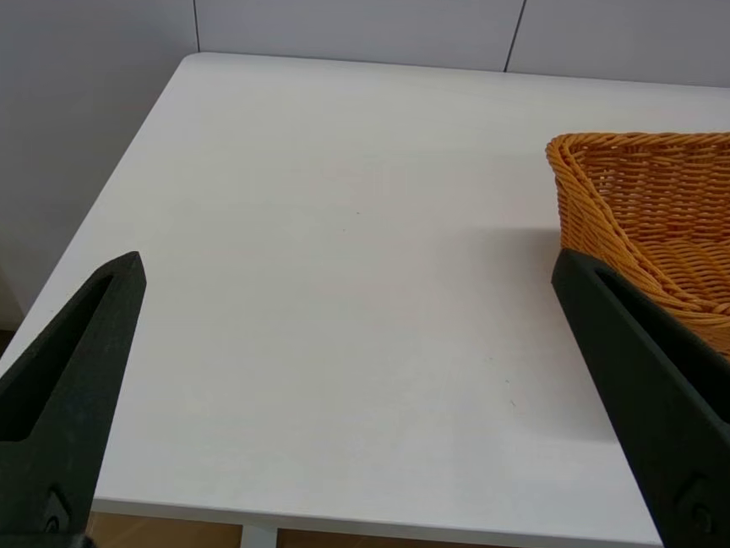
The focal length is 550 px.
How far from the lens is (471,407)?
13.30 inches

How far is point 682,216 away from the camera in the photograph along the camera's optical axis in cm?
45.9

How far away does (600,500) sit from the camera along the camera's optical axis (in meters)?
0.305

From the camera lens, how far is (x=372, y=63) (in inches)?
27.86

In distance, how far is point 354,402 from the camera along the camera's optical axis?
33.0cm

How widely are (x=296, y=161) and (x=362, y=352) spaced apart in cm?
23.6

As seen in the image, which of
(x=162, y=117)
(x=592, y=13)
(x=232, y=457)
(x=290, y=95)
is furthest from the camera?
(x=592, y=13)

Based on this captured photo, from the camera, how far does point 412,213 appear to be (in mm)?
480

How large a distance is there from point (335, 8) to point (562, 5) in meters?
0.267

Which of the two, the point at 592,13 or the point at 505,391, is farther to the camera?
the point at 592,13

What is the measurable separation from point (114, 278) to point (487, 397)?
0.284m

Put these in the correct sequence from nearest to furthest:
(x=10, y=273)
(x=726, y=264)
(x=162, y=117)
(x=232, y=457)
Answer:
1. (x=232, y=457)
2. (x=726, y=264)
3. (x=162, y=117)
4. (x=10, y=273)

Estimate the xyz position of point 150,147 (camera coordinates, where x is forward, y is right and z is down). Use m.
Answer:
(0.512, -0.207, -0.122)

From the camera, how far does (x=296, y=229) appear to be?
1.459 ft

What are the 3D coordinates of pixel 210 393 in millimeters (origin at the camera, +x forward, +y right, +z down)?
(321, -93, 72)

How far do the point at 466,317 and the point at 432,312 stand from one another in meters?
0.025

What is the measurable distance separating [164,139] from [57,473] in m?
0.505

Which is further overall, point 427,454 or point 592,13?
point 592,13

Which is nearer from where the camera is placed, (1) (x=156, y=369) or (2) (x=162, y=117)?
(1) (x=156, y=369)

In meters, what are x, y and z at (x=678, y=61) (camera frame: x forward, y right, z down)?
(0.721, 0.389, -0.265)

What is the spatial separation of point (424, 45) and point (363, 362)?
491mm

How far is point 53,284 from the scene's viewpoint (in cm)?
36.3

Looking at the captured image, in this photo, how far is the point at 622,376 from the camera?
0.100 m
